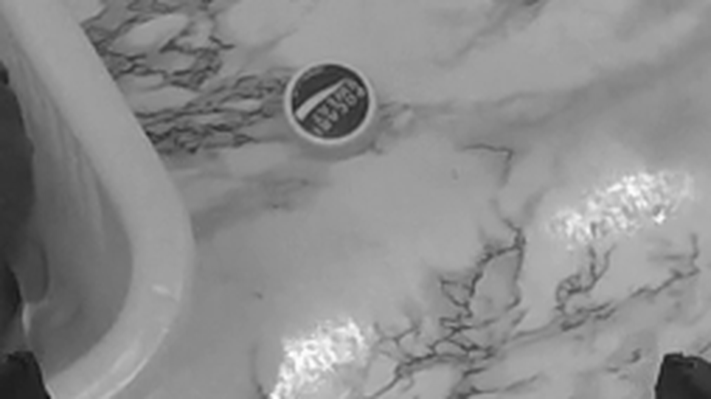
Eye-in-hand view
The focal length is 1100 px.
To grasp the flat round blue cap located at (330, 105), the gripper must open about twenty-nine millimetres.
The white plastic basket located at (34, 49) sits two hundred fifty-one millimetres from the camera.
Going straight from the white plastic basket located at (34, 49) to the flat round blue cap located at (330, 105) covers one hundred ten millimetres.
